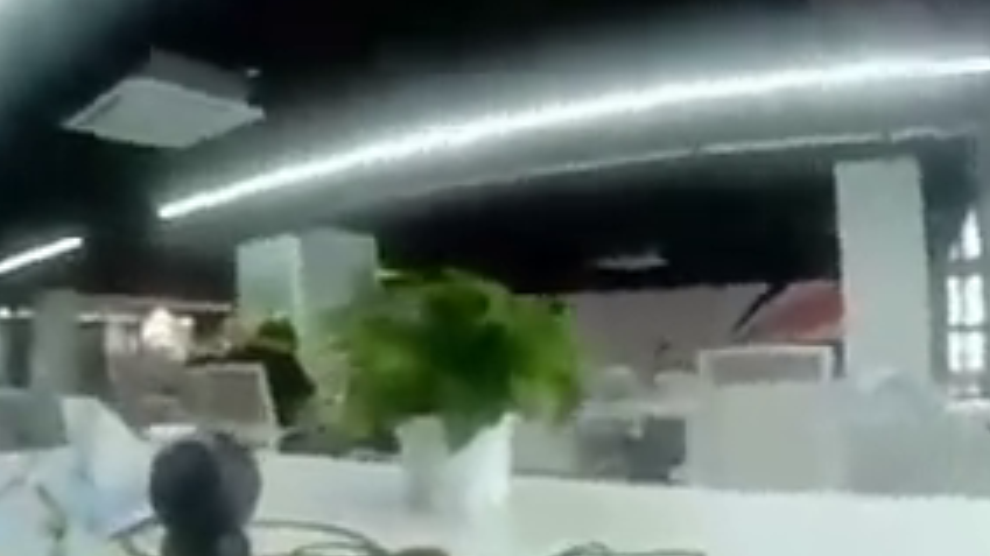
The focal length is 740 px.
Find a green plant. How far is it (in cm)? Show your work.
Location: (463, 351)
Endpoints: (344, 370), (573, 346)
Size in the image = sqrt((573 - 344)**2 + (370 - 346)**2) = 230 px
True size ~ 28.4 cm
Distance from the camera = focal length * true size / size in the image = 740 * 28.4 / 230 = 91.4 cm
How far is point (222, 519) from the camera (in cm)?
56.6
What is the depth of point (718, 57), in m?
3.275
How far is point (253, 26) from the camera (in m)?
3.102
